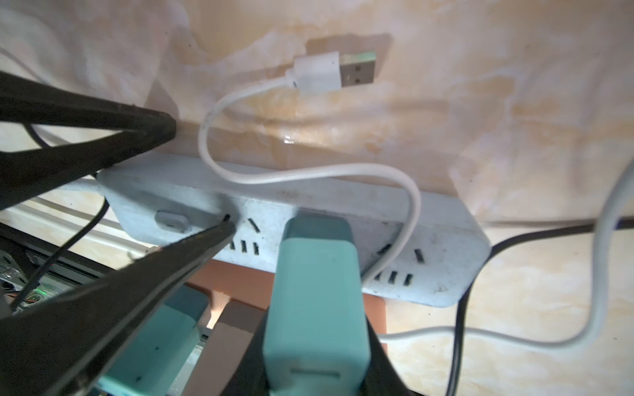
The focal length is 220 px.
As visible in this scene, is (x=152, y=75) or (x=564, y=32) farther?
(x=152, y=75)

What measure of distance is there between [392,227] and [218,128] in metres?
0.093

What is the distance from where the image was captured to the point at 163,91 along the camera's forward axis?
0.352 feet

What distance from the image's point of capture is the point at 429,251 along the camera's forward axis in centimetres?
9.1

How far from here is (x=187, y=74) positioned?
0.101m

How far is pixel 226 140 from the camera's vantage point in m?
0.114

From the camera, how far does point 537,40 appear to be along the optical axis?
0.072 meters

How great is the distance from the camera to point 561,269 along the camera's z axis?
0.112m

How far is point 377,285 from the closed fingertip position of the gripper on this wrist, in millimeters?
34

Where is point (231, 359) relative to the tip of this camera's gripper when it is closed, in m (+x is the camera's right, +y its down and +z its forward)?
(-0.039, 0.026, 0.013)

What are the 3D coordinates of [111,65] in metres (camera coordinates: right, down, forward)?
(-0.095, -0.057, 0.106)

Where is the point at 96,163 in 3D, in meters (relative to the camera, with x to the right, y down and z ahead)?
(-0.100, -0.013, 0.104)

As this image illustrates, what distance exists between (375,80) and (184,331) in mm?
144

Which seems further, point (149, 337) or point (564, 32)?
point (149, 337)

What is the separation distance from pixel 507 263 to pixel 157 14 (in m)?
0.198

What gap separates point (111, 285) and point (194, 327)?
76 mm

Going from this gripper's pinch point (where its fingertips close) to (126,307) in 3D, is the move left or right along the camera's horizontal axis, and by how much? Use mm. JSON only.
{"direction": "left", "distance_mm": 51}

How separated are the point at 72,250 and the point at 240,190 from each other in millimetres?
231

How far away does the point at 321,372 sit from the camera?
0.061m

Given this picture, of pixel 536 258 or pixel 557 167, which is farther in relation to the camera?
pixel 536 258

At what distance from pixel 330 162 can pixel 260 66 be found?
4.9 centimetres

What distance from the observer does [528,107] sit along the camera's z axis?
8.1cm

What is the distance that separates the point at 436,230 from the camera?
8.6 cm

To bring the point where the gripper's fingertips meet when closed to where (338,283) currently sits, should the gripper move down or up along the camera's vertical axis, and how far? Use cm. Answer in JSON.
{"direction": "up", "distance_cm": 2.4}

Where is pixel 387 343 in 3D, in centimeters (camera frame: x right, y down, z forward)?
(6.1, 11.2, 17.6)
